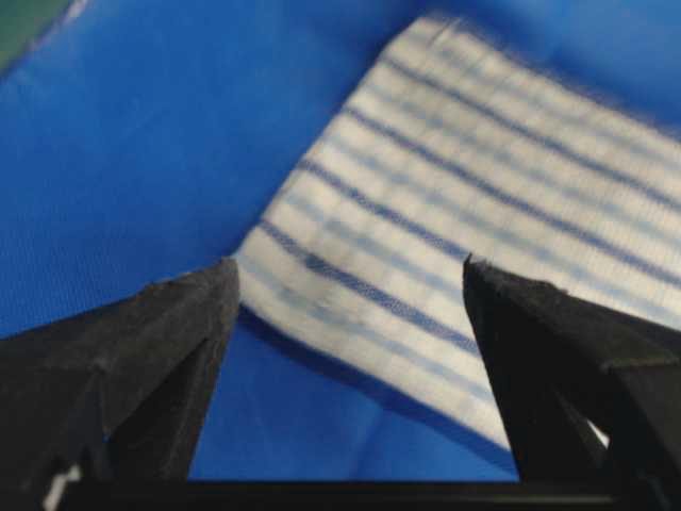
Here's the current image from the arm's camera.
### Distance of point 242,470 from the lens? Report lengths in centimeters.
Point 242,470 sits about 20.9cm away.

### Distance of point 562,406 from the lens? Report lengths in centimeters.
Point 562,406 sits about 11.6cm away.

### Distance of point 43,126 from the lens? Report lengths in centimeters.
Point 43,126 sits about 25.8cm away.

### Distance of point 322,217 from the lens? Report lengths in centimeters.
Point 322,217 sits about 24.1cm away.

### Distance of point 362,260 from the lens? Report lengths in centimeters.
Point 362,260 sits about 23.5cm away.

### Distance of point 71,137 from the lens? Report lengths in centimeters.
Point 71,137 sits about 25.6cm away.

